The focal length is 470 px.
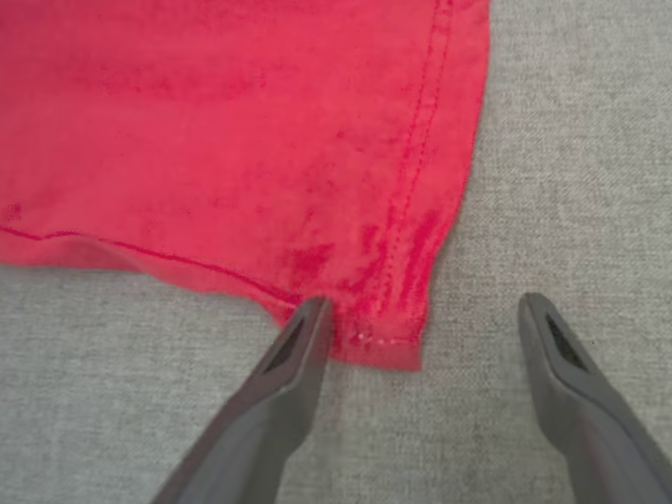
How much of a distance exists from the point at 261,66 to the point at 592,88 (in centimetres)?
9.4

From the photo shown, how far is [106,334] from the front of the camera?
0.424ft

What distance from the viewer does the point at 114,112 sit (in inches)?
5.97

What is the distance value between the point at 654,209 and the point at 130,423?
0.134 m

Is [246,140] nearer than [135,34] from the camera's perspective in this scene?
Yes

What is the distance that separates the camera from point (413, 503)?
0.090 metres

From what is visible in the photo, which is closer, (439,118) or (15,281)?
(439,118)

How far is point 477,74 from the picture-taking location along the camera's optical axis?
128 mm

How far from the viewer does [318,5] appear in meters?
0.151

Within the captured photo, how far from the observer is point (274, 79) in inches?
5.72

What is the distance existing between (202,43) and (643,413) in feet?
0.508

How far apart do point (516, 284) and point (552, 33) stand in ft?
0.264

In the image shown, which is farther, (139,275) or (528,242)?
(139,275)

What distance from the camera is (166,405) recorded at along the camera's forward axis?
11.6 centimetres

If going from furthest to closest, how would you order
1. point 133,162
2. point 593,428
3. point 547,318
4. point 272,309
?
point 133,162, point 272,309, point 547,318, point 593,428

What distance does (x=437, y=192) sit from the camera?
11.6 centimetres

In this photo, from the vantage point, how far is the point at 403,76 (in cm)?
13.3

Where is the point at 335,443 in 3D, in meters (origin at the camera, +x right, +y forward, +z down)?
(0.000, 0.100, 0.042)

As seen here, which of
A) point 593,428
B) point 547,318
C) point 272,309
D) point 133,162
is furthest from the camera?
point 133,162

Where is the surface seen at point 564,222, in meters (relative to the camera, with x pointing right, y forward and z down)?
(0.054, 0.104, -0.008)

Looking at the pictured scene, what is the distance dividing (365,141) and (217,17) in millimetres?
64

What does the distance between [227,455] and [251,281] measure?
2.08 inches

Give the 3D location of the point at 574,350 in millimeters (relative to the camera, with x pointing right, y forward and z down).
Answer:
(45, 81, 19)
